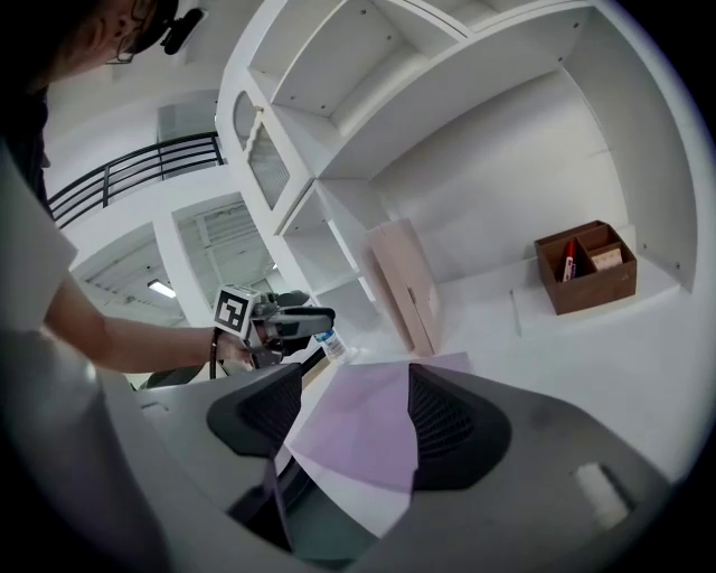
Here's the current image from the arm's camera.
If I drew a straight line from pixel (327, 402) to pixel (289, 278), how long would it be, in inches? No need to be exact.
roughly 51 in
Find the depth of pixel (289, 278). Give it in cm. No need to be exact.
roughly 147 cm
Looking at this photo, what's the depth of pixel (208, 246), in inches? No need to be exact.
roughly 84 in
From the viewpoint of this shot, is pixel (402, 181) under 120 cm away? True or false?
true
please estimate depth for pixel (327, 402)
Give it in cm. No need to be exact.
roughly 34 cm
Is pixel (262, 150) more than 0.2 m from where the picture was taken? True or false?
true
